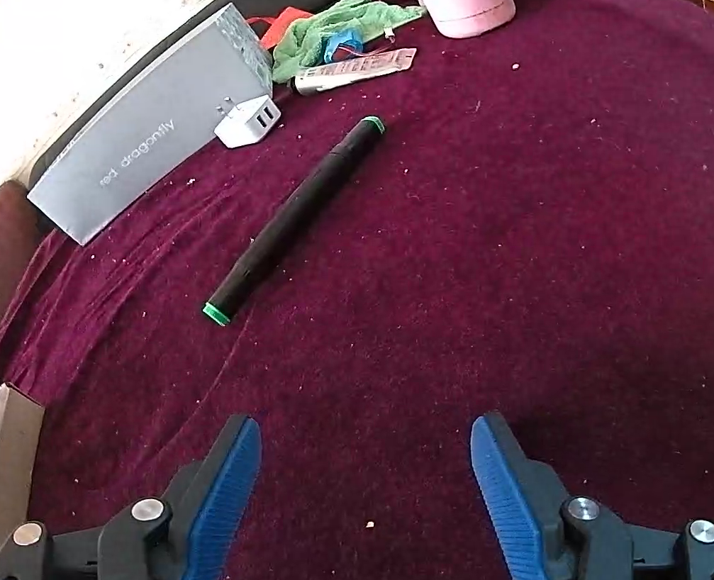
Depth of the spot at pixel (698, 267) from the viewer? In metres, please.
0.110 m.
Is the spot at pixel (531, 377) out past 0.06 m from the camera? Write 1 for yes and 0 for no.
1
Say how far the spot at pixel (422, 571) is from the spot at pixel (698, 267). In metres, please.
0.127 m.
For the spot at pixel (710, 102) and the spot at pixel (637, 354), whose distance to the camera is larger?
The spot at pixel (710, 102).
how far apart the spot at pixel (710, 102) and the spot at pixel (120, 230)
In metres, please.
0.470 m.
How far away from the viewer does the spot at pixel (422, 571) sit? In metres, please.
0.102 m.
Quick one: depth of the spot at pixel (120, 230)? In metres, please.
0.388 m.
Judging from the image, how far is the spot at pixel (531, 377) from the spot at pixel (74, 293)? In metres, please.
0.411 m.
